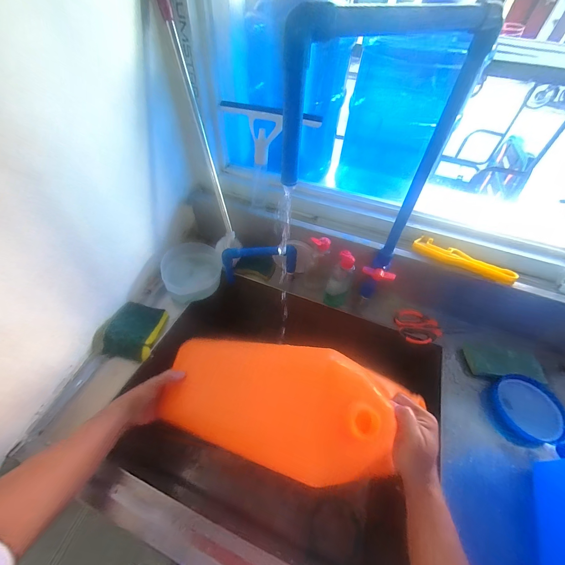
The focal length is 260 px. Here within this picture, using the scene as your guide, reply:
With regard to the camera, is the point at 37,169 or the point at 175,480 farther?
the point at 175,480

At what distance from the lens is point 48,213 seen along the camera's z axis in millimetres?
396

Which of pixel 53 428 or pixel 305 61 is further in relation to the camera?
pixel 53 428

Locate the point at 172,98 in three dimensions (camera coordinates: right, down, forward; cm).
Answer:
(-23.7, -39.7, 56.3)

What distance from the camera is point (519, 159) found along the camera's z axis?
1708mm

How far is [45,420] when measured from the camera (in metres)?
0.471

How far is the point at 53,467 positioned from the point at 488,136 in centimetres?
298.0

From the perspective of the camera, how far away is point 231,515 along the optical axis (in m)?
0.728

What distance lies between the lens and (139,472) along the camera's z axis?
693 millimetres

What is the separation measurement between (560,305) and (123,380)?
0.949m

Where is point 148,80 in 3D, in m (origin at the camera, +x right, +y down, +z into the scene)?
(-0.256, -0.386, 0.500)

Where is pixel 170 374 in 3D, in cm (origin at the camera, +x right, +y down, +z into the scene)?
(-20.5, 16.7, 47.7)

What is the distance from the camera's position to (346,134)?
72.3cm

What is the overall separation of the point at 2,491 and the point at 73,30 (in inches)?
23.54

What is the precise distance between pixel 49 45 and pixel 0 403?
0.529m

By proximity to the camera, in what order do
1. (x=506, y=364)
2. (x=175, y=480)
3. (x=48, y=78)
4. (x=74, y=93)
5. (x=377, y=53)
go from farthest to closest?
(x=175, y=480) > (x=506, y=364) > (x=377, y=53) > (x=74, y=93) > (x=48, y=78)

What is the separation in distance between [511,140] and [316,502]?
2576 mm

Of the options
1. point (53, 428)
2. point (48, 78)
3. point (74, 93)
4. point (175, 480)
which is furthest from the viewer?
point (175, 480)

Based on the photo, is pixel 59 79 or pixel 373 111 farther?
pixel 373 111

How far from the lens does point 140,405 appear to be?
1.520 feet

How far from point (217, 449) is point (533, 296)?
0.926m

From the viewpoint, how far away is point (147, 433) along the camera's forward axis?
0.702 m

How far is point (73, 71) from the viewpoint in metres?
0.383
